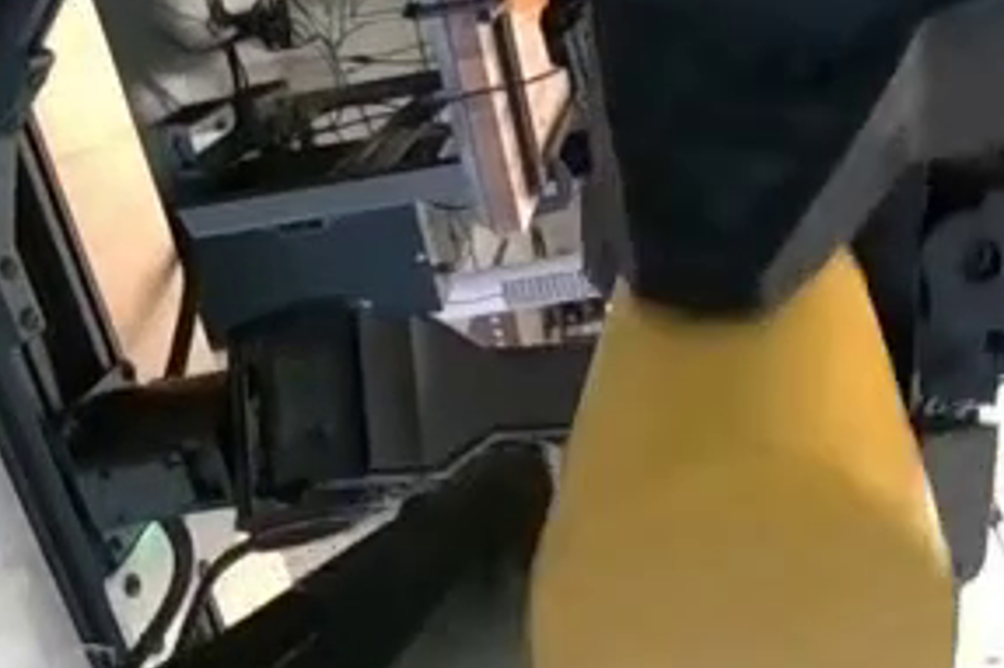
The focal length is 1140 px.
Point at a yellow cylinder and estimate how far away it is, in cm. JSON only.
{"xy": [746, 592], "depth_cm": 7.8}
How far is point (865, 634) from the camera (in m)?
0.078
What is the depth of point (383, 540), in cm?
8.1
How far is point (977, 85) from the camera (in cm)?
14.8
